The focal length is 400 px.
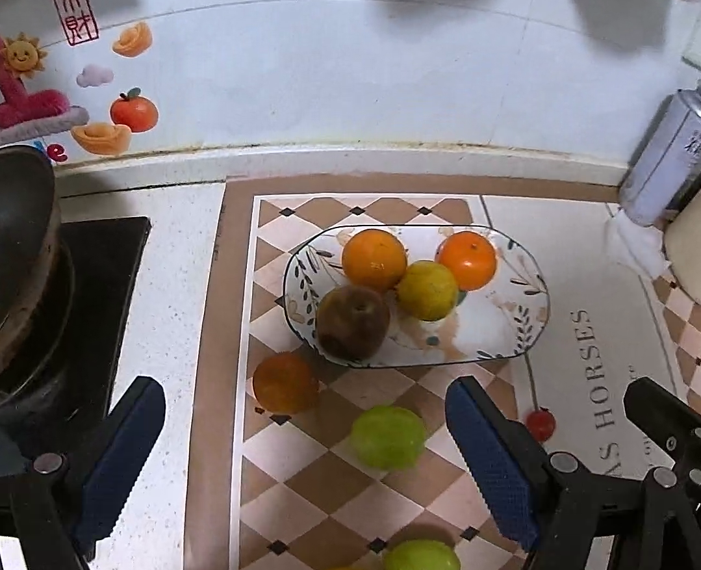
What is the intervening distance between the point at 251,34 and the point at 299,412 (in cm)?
35.9

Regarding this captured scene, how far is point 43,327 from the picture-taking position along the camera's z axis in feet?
0.94

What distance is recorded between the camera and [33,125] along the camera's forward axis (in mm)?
361

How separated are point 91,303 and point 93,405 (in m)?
0.12

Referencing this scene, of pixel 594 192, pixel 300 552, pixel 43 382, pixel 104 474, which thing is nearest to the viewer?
pixel 104 474

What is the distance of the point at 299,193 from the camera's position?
0.48 meters

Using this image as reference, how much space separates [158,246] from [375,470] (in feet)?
1.12

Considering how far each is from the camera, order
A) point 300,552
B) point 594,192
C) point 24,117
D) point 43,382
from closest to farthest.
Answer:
point 300,552, point 43,382, point 24,117, point 594,192

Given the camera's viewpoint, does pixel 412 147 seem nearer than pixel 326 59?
No

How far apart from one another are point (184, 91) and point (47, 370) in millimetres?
344

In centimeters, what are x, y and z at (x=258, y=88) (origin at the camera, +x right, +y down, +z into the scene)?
(-9.6, -21.5, 38.8)

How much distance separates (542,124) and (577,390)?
33.1cm

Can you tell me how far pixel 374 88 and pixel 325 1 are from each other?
119mm

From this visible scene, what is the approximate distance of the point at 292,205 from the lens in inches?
18.49

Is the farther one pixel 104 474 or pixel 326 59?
pixel 326 59

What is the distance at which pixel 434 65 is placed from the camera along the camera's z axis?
1.248 feet

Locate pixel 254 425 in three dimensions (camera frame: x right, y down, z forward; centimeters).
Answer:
(-8.3, 12.7, 33.5)

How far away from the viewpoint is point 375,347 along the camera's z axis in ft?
1.11

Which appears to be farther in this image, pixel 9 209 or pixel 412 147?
pixel 412 147

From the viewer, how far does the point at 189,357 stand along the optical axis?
1.195 ft

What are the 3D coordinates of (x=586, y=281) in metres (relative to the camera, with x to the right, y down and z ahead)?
(0.300, -0.001, 0.441)

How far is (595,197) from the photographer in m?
0.52

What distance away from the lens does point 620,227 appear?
18.91 inches
